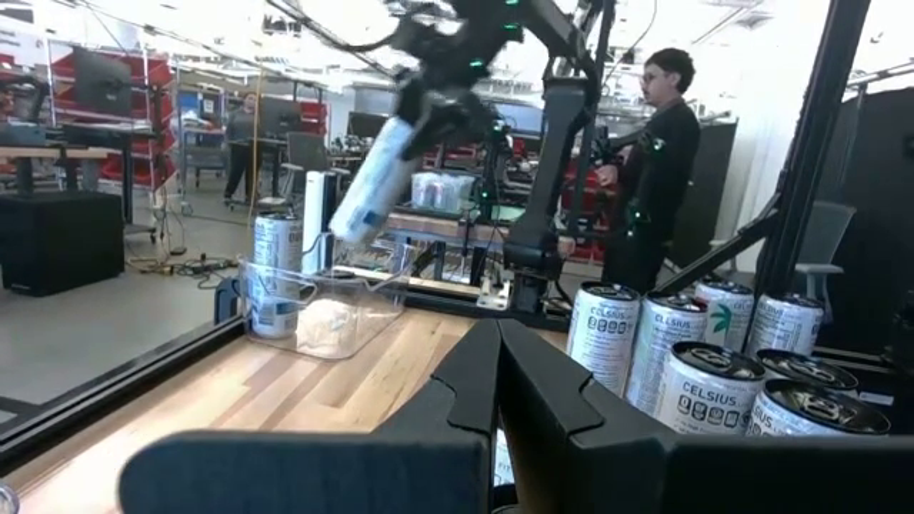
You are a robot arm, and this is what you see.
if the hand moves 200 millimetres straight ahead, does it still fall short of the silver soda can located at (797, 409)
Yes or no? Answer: no
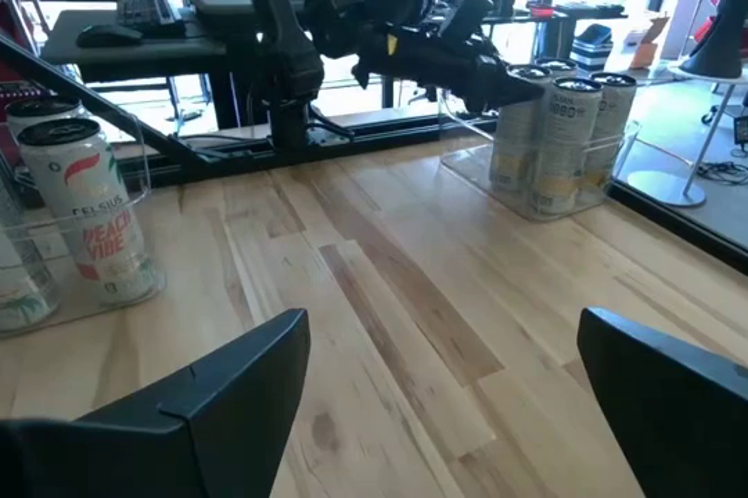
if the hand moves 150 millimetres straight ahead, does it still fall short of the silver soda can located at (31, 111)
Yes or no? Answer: yes
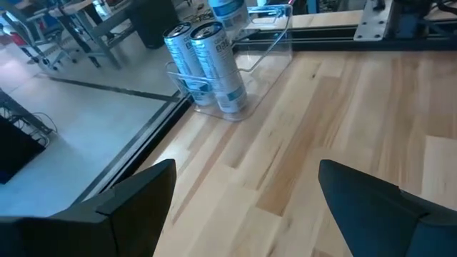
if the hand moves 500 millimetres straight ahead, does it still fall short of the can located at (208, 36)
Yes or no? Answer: no
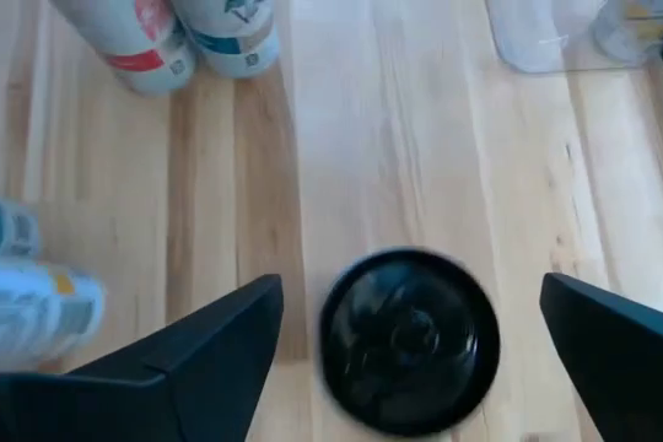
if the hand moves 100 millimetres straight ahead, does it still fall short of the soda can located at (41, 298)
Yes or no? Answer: no
